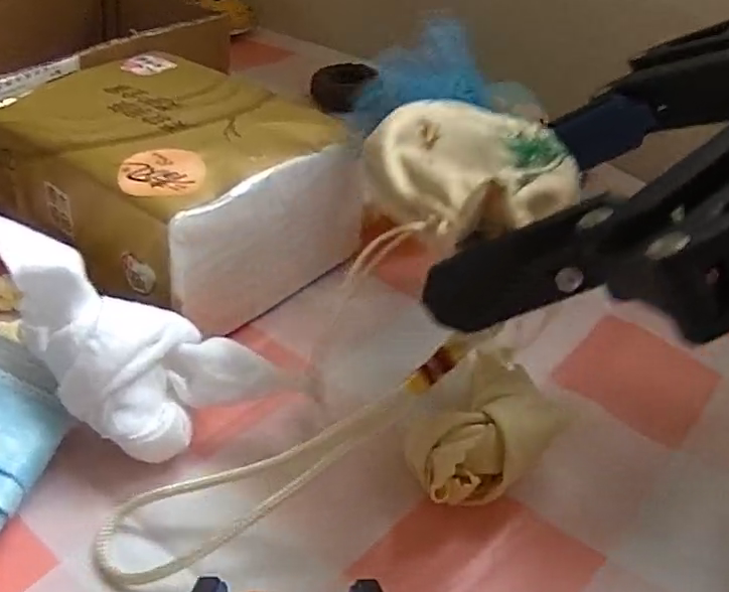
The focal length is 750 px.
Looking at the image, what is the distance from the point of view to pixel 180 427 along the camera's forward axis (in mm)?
212

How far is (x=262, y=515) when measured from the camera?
208 mm

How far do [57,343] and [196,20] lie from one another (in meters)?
0.221

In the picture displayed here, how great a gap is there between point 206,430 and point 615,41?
316mm

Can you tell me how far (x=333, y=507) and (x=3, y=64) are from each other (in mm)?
347

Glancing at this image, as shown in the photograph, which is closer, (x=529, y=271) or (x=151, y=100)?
(x=529, y=271)

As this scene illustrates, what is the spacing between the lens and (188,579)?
0.188 meters

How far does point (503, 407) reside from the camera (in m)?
0.211

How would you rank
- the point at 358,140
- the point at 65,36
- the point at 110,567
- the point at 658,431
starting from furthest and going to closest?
the point at 65,36 → the point at 358,140 → the point at 658,431 → the point at 110,567

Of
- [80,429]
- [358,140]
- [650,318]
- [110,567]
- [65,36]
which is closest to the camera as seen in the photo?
[110,567]

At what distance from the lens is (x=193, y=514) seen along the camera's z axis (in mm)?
206

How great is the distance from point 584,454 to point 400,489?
0.216ft

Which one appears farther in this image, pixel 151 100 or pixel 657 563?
pixel 151 100

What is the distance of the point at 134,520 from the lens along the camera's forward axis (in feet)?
0.662

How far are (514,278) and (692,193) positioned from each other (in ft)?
0.133

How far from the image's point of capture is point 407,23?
47.7 cm

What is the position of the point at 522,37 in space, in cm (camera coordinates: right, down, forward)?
(9.6, -15.8, 43.0)

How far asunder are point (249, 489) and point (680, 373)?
0.172 meters

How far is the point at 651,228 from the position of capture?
131mm

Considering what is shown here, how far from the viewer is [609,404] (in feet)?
0.847

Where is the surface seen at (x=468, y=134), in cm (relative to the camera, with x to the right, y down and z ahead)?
(3.1, -4.8, 21.8)

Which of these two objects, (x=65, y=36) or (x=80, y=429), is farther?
(x=65, y=36)

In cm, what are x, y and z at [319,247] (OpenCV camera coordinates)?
(-1.7, -1.9, 28.7)
